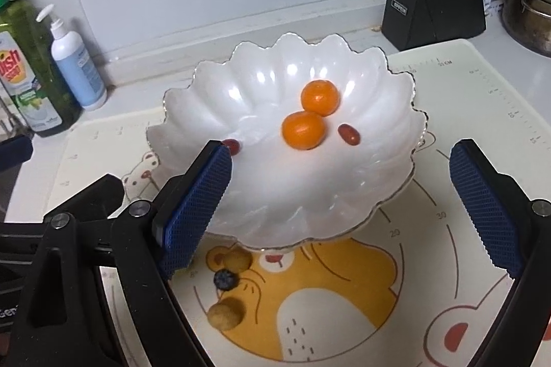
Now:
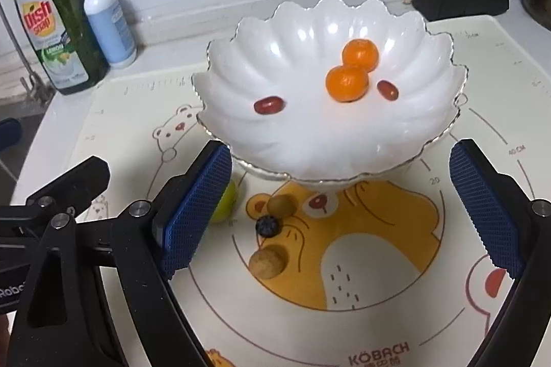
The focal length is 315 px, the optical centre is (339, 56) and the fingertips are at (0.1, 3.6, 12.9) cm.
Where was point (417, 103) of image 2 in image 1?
[377, 149]
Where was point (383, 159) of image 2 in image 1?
[340, 212]
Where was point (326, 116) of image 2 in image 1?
[284, 165]
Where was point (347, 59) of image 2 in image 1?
[306, 103]
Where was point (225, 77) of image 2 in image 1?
[182, 127]
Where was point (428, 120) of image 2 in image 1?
[388, 170]
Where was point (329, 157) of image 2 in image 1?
[285, 209]
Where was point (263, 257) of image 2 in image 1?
[218, 312]
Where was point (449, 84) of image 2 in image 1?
[409, 131]
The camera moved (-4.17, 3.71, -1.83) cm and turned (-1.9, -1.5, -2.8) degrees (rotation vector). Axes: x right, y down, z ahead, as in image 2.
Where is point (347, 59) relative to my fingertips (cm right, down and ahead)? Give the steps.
Same point in image 1: (306, 103)
Lens distortion: small
With the camera's turn undone = (306, 103) rotated by (1.9, 1.5, 2.8) degrees = (312, 91)
Disparity in x = 312 - 347 = -35 px
Pixels from centre = 312 - 339 = -27 px
Depth = (focal length × move right - pixels from centre × move ahead) / disparity = (315 × (-4.17) - (-27) × (-1.83)) / (-35) = (-1313.55 - 49.41) / (-35) = -1362.96 / (-35) = 38.9 cm
Right of the camera = (x - centre x) × depth / focal length = (347 - 339) × 38.9 / 315 = 1.0 cm
Down from the camera = (y - centre y) × depth / focal length = (59 - 56) × 38.9 / 315 = 0.4 cm
From the fingertips = (right, down, depth) - fingertips = (1.0, 0.4, 38.9) - (0.1, 3.6, 12.9) = (0.9, -3.2, 26.0) cm
Between the fingers? no
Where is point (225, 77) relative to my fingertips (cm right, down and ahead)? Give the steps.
Same point in image 1: (182, 127)
Lens distortion: too large to triangulate
Depth ≈ 35.1 cm
Right of the camera ≈ -13.4 cm
Down from the camera ≈ 2.5 cm
From the fingertips = (right, down, depth) - fingertips = (-13.4, 2.5, 35.1) - (0.1, 3.6, 12.9) = (-13.5, -1.1, 22.2) cm
Between the fingers? no
